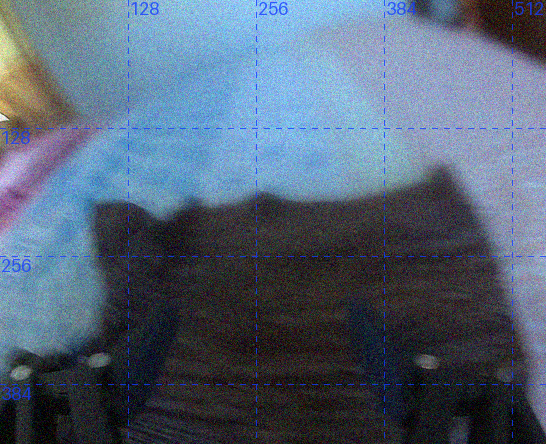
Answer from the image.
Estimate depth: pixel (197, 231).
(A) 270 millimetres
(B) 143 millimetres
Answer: A
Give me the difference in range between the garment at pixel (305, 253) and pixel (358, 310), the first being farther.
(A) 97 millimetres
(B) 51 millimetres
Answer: A
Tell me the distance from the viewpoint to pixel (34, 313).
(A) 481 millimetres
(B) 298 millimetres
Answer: B
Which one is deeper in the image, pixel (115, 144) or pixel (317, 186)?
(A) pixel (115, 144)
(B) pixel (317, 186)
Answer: A
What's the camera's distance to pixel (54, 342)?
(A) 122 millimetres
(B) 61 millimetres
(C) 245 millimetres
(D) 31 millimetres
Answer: C
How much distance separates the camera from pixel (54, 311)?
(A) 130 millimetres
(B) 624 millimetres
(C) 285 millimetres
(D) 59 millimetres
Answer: C
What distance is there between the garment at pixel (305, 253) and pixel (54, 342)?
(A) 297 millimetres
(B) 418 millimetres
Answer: A
